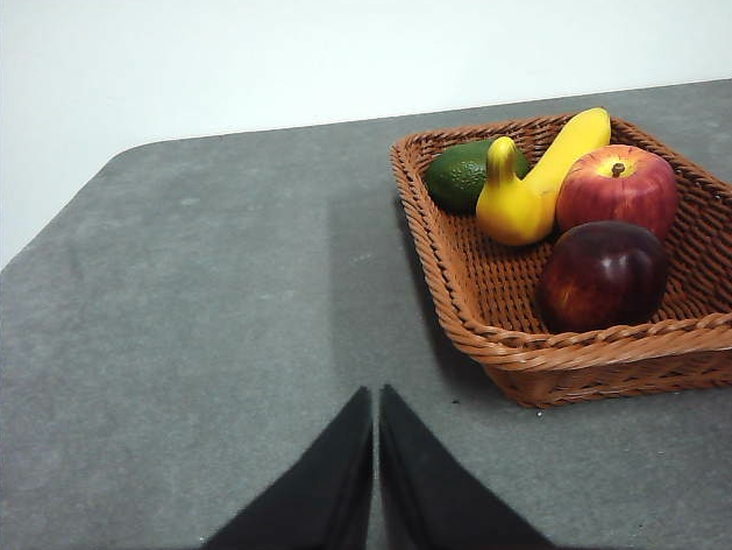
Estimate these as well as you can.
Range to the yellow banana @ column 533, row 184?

35.5 cm

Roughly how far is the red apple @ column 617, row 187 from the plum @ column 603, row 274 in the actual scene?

7.9 cm

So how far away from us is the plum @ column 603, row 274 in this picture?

25.7 cm

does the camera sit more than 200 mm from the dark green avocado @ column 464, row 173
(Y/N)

Y

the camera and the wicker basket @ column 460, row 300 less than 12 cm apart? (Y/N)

N

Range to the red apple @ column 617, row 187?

30.9 cm

